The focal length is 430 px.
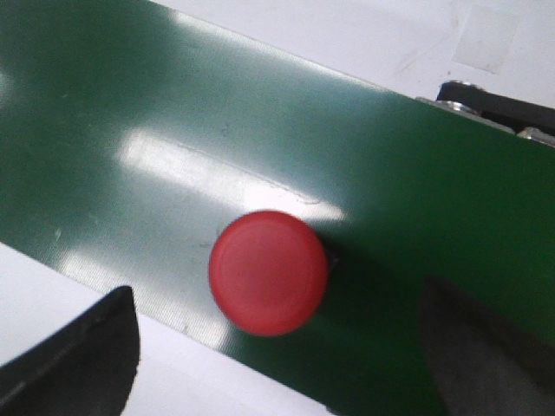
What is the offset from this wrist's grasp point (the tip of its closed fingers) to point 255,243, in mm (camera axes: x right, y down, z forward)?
(-9, -18, 20)

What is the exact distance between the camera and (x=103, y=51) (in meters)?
0.231

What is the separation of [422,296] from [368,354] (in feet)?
0.313

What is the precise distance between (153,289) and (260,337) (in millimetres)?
59

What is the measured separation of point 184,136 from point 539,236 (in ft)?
0.573

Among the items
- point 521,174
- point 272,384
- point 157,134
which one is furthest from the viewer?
point 272,384

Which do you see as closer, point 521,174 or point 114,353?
point 114,353

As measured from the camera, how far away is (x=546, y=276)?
19.2 cm

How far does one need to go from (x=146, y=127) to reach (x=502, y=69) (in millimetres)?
220

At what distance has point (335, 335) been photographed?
0.659 ft

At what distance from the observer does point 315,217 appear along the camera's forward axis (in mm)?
207

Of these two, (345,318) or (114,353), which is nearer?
(114,353)

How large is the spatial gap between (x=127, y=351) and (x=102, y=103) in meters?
0.160

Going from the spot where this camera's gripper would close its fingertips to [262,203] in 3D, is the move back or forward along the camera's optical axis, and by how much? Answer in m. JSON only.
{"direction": "forward", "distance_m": 0.095}

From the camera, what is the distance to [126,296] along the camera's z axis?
0.347 feet

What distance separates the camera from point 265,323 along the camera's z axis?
0.133 metres

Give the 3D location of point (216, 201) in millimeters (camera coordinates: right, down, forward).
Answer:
(-29, 2, 214)

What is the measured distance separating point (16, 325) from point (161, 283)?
15.6 centimetres

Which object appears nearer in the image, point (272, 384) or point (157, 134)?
point (157, 134)

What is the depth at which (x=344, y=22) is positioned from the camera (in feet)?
0.949

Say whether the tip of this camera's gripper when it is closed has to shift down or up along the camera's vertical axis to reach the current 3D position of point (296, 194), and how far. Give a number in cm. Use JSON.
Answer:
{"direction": "up", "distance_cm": 3.4}

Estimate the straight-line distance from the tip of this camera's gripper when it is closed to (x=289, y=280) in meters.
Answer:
0.018

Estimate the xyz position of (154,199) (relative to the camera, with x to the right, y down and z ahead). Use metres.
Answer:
(-0.061, 0.001, 0.219)

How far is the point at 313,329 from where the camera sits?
20.2 centimetres

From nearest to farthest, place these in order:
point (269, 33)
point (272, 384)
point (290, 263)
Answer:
1. point (290, 263)
2. point (272, 384)
3. point (269, 33)

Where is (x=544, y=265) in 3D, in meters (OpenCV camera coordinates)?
(0.120, 0.030, 0.192)

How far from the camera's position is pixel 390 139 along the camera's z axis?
0.676 feet
